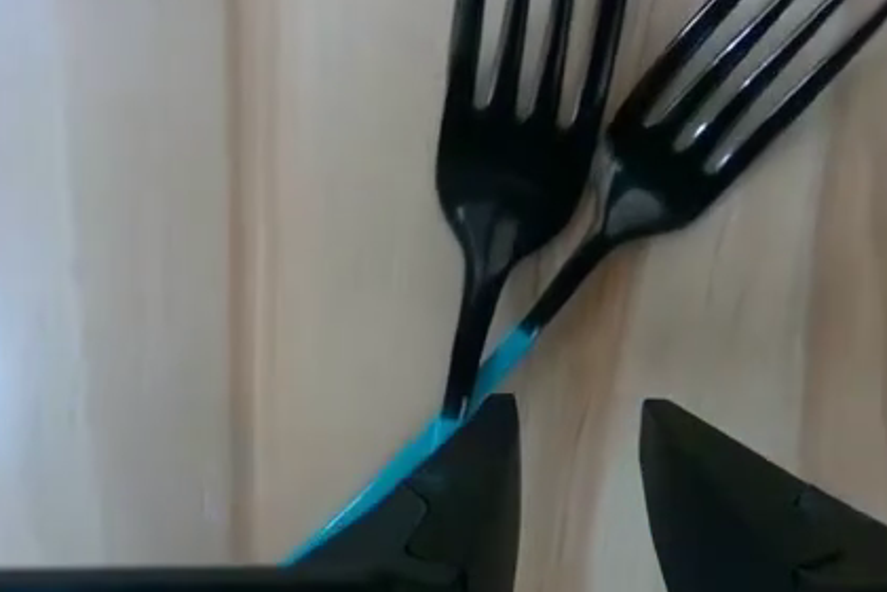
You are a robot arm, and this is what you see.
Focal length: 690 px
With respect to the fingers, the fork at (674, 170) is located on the right.
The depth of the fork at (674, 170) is 4.3 inches.
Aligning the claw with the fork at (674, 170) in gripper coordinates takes 0.6 inches to the right and 1.5 inches up.
